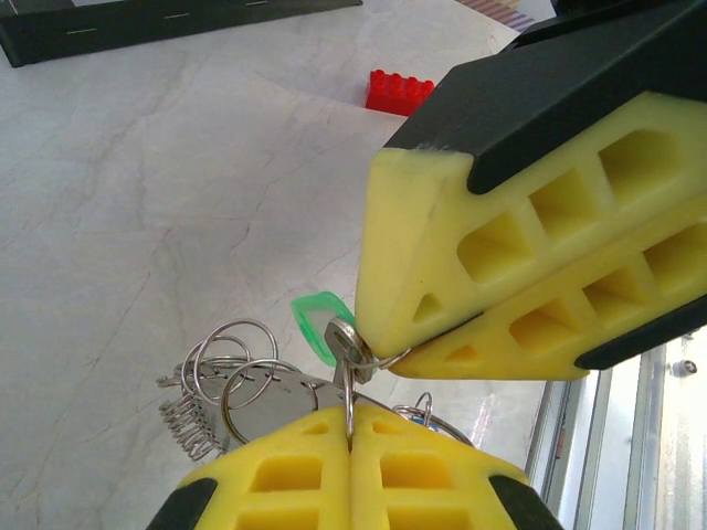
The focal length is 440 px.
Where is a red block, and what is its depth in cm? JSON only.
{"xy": [396, 94], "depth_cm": 39.7}
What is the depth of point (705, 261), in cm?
7.0
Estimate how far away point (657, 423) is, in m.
0.298
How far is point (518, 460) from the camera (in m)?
0.267
